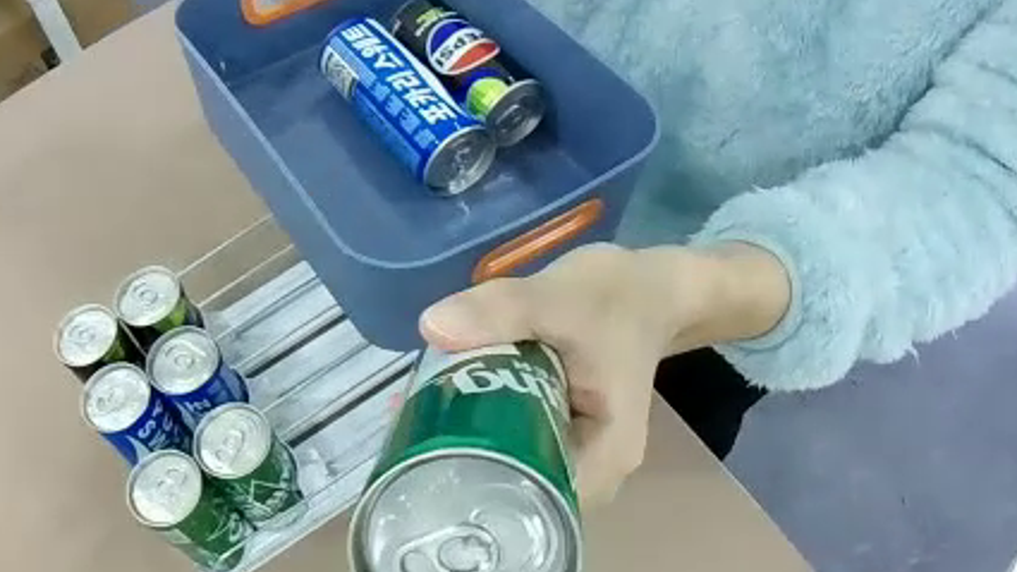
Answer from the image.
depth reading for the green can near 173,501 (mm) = 527
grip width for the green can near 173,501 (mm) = 46
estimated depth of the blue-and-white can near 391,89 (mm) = 493
